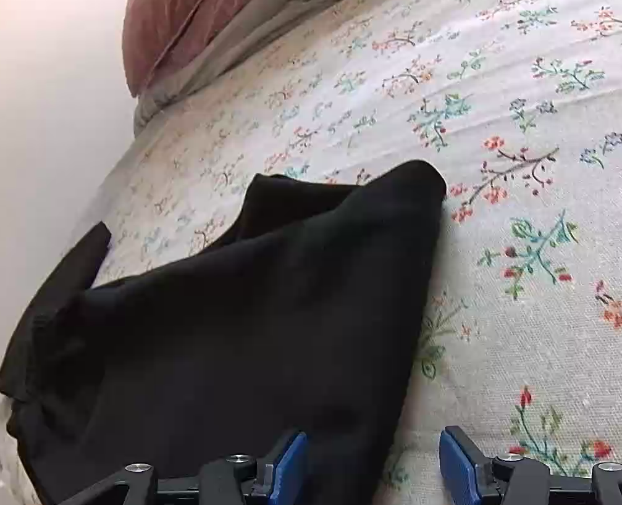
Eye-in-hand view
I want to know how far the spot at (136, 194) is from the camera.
73.5 cm.
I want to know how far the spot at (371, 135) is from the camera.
30.5 cm.
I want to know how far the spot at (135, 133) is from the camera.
119.2 cm.
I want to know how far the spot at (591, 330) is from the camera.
13.0 cm.
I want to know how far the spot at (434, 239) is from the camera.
19.3 cm.
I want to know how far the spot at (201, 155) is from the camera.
58.4 cm.
